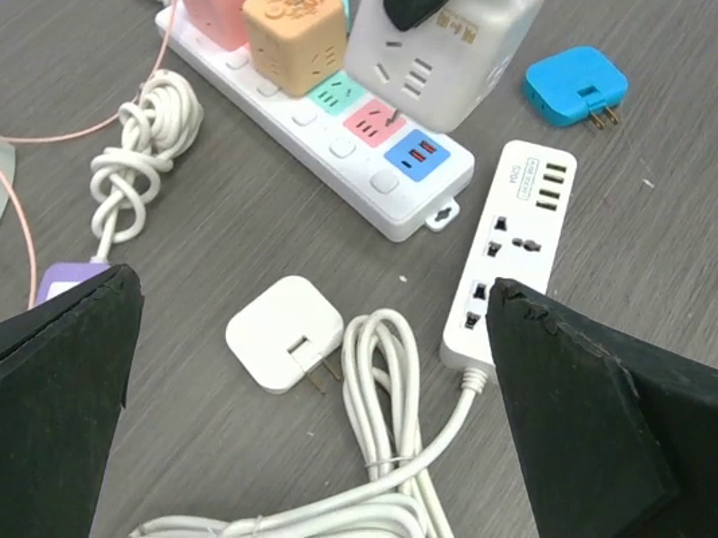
How far do I shift left or right to line up with the white adapter near (x=433, y=66) in metres? No need to be exact. Answer in JSON. Count right as positive. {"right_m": 0.05}
Determine the left-right offset of the short white power strip near (x=512, y=249) from the fingertips. I need it in metres. No need to be exact. Answer in JSON. Use signs: + is right. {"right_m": 0.12}
Is the white plug near (x=288, y=328) left or right of the gripper, and by how much in metres? No need to be exact. Answer in JSON. Positive means right. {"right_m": -0.02}
Would the gripper still be short of the white adapter near (x=433, y=66) after advancing 0.07m in the direction it points? Answer in JSON. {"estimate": true}
Along the gripper's pointing direction, would the white plug near (x=288, y=328) lie beyond a 0.2m advance? Answer in JSON. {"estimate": false}
